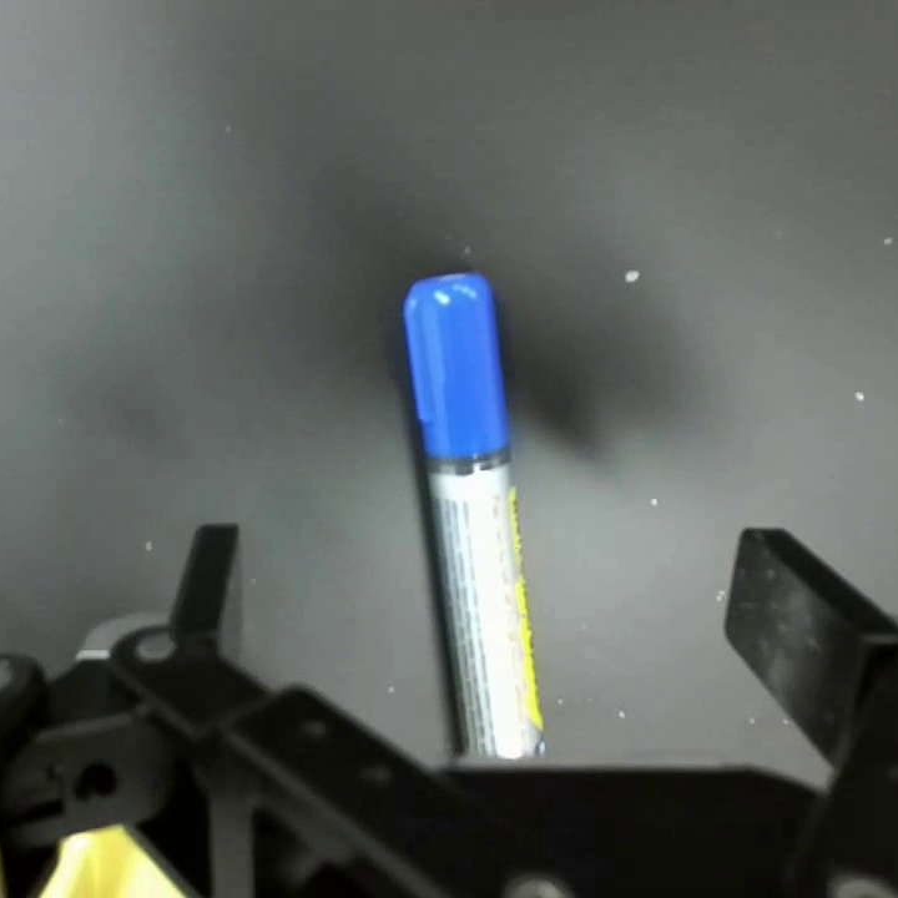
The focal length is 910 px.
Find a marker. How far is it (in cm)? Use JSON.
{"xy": [450, 332], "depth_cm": 18.3}
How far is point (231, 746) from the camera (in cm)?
9.1
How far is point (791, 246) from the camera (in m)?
0.20
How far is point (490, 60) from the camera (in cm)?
18.5
